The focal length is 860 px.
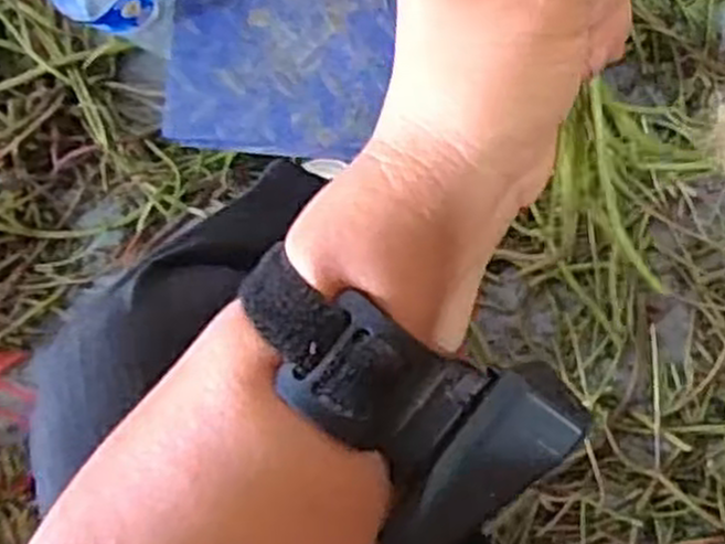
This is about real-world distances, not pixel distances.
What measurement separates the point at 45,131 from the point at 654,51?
1.806 feet

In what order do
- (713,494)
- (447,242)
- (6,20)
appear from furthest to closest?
(6,20)
(713,494)
(447,242)

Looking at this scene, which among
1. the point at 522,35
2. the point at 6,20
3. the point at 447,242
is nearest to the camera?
the point at 522,35

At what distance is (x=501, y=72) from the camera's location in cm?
22.2

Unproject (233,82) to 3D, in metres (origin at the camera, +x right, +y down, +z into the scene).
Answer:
(-0.098, -0.149, 0.692)

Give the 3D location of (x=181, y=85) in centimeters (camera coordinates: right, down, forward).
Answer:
(-14.3, -15.1, 72.2)

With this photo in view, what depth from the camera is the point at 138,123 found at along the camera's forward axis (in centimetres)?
83.1

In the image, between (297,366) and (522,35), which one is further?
(297,366)

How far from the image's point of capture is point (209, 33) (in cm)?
71.0

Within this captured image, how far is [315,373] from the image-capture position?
0.245 meters

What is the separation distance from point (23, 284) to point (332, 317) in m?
0.671

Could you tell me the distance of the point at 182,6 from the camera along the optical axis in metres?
0.722

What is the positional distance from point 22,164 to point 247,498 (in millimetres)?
663

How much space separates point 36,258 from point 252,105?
0.289 m

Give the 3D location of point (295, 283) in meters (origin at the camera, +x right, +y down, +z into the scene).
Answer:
(-0.018, 0.003, 0.251)

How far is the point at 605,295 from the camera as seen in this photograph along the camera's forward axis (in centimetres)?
71.9

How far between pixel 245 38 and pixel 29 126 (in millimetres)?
259

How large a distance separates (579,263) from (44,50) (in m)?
0.528

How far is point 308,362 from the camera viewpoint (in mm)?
246

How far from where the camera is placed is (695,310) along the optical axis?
0.702 m

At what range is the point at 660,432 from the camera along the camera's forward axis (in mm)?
706

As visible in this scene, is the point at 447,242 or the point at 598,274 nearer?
the point at 447,242
